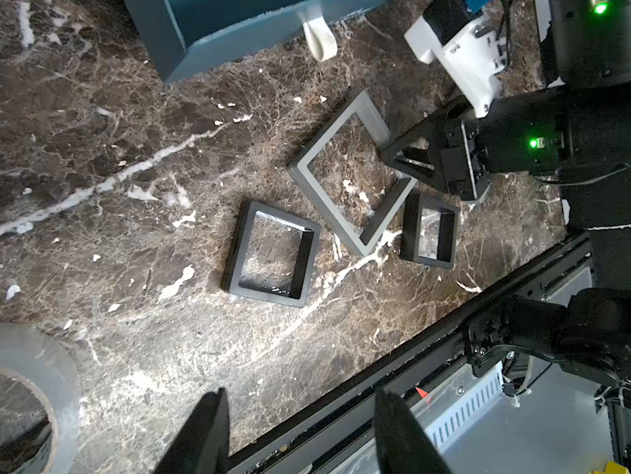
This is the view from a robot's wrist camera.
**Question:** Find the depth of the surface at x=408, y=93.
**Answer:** 38 centimeters

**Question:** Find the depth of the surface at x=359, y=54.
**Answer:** 34 centimeters

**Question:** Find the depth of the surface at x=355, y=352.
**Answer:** 34 centimeters

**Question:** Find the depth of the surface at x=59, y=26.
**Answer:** 20 centimeters

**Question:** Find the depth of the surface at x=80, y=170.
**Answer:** 21 centimeters

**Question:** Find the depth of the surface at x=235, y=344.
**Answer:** 27 centimeters

